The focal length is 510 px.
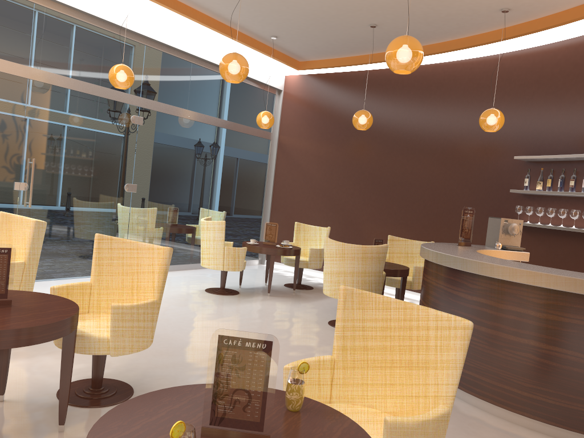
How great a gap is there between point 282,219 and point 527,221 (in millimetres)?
4692

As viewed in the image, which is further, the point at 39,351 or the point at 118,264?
the point at 39,351

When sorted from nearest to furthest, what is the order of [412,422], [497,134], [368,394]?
[412,422]
[368,394]
[497,134]

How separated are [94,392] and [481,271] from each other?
282 centimetres

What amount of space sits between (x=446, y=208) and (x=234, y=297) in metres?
3.56

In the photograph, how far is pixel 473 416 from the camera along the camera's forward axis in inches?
143

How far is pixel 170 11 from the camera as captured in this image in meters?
7.23

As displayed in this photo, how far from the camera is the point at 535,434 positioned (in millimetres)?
3427

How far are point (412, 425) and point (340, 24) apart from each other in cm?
664

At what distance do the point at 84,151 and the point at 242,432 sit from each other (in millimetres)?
6100

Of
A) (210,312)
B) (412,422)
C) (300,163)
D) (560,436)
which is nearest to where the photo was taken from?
(412,422)

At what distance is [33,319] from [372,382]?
1.71 meters

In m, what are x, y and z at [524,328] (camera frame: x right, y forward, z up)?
(1.62, 3.52, -0.76)

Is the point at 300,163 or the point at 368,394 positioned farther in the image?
the point at 300,163

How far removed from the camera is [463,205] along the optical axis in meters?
7.64

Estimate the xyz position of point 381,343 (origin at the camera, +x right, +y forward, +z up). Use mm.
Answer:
(434, 2443, -599)

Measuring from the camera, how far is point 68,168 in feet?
21.8

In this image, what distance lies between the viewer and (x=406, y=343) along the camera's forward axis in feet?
7.80

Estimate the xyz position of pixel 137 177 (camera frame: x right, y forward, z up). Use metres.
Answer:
(-2.31, 7.54, 0.62)

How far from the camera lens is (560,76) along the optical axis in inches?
256

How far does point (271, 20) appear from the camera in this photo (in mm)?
7520

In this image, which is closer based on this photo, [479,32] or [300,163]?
[479,32]

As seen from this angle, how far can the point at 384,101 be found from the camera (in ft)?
28.7
